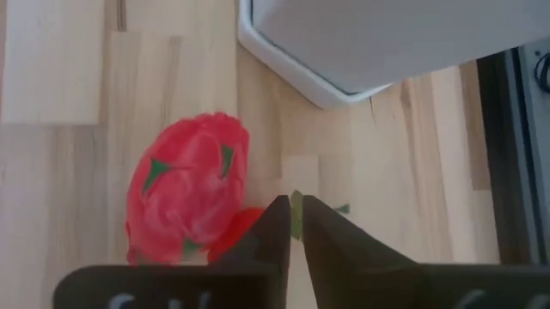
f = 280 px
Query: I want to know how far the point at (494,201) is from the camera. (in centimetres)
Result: The depth is 19.6 centimetres.
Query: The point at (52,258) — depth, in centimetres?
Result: About 13.0 centimetres.
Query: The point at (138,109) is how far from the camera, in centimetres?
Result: Its depth is about 14.7 centimetres.
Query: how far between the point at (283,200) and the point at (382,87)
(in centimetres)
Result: I'd say 9.6 centimetres.
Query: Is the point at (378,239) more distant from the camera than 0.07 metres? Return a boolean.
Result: True
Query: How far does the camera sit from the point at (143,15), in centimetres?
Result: 15.3 centimetres.
